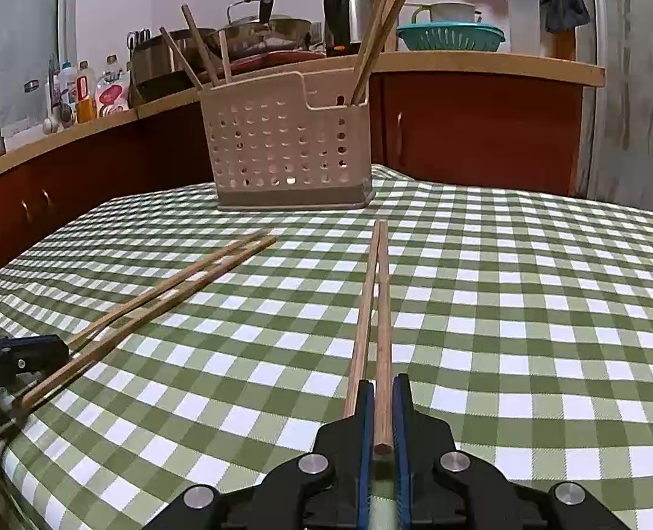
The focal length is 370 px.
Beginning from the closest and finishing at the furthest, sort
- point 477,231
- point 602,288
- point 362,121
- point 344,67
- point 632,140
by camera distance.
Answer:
point 602,288 < point 477,231 < point 362,121 < point 344,67 < point 632,140

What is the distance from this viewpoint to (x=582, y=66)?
445 mm

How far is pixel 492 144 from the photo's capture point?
60.4 cm

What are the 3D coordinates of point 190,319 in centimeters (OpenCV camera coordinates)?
(-8.9, 3.3, 22.6)

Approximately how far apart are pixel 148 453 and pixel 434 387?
13.1 centimetres

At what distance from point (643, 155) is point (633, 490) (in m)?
1.55

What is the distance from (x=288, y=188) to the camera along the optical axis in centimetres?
38.1

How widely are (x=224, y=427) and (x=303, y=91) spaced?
0.972ft

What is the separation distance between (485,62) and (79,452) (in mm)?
700

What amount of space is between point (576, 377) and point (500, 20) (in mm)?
1189

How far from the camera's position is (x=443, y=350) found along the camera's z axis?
171 millimetres

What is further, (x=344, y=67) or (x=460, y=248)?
(x=344, y=67)

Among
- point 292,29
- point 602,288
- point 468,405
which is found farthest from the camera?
point 292,29

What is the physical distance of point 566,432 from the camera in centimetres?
11.3

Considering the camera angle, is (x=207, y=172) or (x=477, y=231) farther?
(x=207, y=172)

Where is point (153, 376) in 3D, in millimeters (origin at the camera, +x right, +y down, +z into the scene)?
(-96, 58, 180)

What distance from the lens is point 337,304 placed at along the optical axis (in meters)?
0.22

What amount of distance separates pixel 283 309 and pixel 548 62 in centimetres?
59.3

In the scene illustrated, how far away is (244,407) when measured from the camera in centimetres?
15.5

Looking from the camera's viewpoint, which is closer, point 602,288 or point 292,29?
point 602,288

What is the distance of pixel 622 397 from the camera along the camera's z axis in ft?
0.39

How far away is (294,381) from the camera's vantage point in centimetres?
16.6

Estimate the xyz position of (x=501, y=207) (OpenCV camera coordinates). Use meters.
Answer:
(0.173, -0.061, 0.340)
